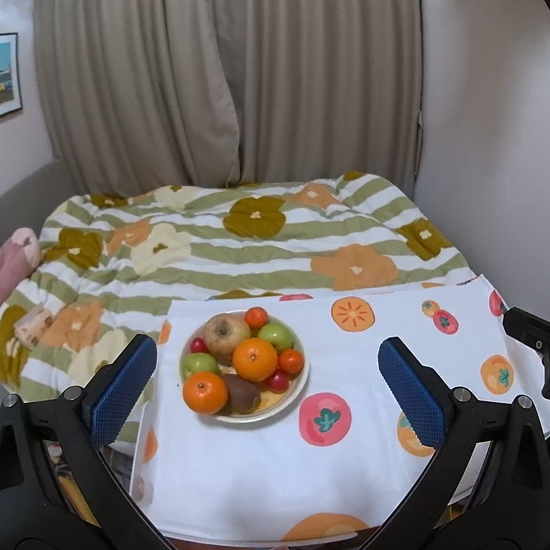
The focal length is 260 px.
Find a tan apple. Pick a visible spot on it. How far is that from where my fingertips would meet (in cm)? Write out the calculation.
Where the fingertips would meet: pixel (267, 330), depth ≈ 13.1 cm
Tan apple: pixel (225, 334), depth ≈ 36.6 cm
Ahead = object depth - fingertip depth = 36.6 - 13.1 = 23.5 cm
Right of the fingertips ≈ -6.0 cm
Down from the fingertips ≈ 7.1 cm
Total distance = √(ahead² + right² + down²) = √(23.5² + (-6.0)² + 7.1²) = 25.3 cm
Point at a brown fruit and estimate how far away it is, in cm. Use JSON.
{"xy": [241, 395], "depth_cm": 31.0}
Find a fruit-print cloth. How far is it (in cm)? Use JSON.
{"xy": [355, 462], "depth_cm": 25.3}
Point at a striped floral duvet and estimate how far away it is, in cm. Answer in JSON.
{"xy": [227, 248], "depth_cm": 92.8}
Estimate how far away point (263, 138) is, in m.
1.256
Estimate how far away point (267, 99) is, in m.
1.123
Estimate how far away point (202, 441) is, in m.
0.290
